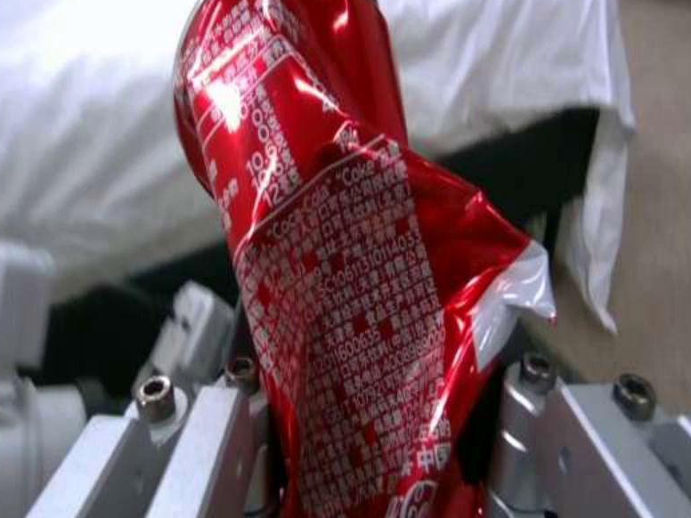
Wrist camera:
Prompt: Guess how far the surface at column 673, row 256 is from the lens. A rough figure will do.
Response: 969 mm

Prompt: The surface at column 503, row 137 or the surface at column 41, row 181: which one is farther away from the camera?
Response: the surface at column 503, row 137

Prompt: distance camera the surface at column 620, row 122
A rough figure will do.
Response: 722 mm

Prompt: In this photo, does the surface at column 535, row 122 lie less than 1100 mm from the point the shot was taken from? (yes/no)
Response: yes

